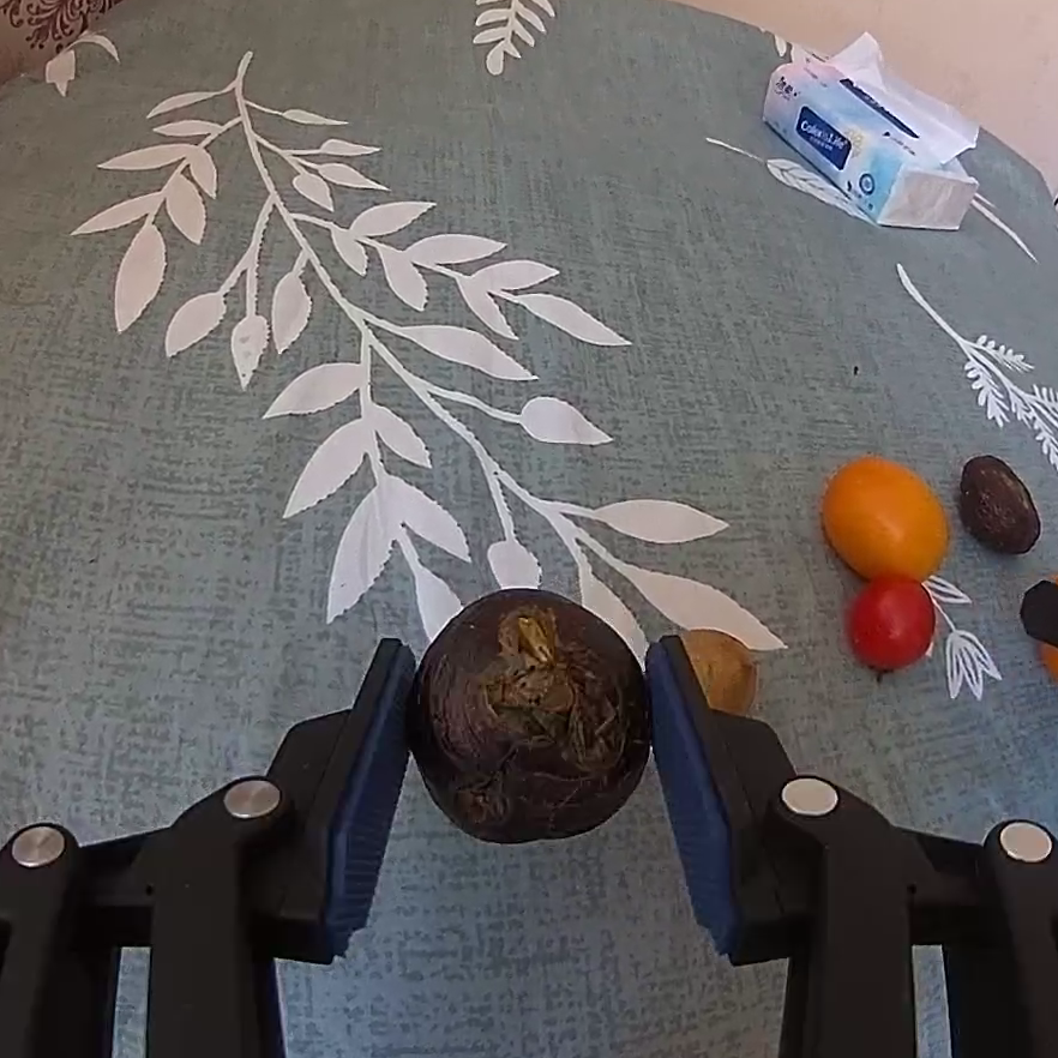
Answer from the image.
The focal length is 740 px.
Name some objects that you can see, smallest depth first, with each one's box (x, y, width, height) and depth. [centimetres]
1. red cherry tomato: [846, 578, 90, 95]; 19.1 cm
2. orange fruit: [822, 456, 127, 126]; 20.5 cm
3. tissue pack: [763, 59, 213, 170]; 37.4 cm

